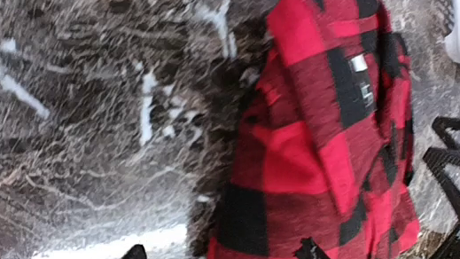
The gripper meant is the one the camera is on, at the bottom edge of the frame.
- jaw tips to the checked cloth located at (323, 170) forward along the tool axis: 5 centimetres
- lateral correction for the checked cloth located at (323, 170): right
